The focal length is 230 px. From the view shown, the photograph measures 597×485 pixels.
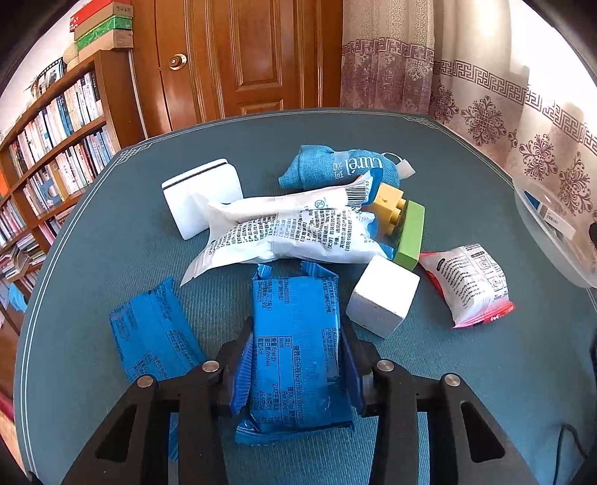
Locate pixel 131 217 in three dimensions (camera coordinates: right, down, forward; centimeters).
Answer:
(-18.4, -4.9, 19.8)

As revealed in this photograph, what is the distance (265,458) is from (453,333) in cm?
13.3

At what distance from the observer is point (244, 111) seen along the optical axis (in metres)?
0.769

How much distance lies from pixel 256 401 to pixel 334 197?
11.4 cm

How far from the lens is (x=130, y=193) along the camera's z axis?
23.0 centimetres

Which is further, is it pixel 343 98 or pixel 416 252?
pixel 343 98

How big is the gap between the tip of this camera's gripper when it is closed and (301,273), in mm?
35

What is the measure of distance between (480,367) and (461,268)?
6.9cm

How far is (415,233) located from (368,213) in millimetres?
35

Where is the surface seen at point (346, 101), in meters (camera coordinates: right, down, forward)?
(0.167, -0.580, 0.670)

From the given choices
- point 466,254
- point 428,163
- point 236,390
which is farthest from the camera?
point 428,163

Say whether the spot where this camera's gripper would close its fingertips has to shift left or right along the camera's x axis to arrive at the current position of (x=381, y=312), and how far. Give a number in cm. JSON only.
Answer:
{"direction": "right", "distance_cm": 4.1}

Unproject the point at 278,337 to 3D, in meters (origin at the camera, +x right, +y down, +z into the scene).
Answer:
(-0.010, 0.034, 0.101)

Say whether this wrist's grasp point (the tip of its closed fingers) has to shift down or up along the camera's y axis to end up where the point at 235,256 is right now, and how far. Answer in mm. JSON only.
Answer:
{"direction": "up", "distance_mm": 38}

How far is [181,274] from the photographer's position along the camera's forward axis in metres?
0.153

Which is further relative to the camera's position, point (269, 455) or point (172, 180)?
point (172, 180)

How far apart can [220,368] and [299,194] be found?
107 millimetres

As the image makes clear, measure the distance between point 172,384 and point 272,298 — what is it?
0.063 meters

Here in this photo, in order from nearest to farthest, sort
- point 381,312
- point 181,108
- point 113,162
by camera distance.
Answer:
point 381,312 < point 113,162 < point 181,108

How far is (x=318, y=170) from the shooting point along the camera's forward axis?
180 mm

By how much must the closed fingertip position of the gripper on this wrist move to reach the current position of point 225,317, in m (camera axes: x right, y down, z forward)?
(-0.046, -0.001, 0.002)

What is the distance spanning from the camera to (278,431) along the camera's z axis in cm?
7.6

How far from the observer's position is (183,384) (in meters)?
0.064

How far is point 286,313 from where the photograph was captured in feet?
0.354

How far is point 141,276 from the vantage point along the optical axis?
0.151 m

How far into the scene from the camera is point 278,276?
151 mm

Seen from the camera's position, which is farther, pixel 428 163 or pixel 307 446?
pixel 428 163
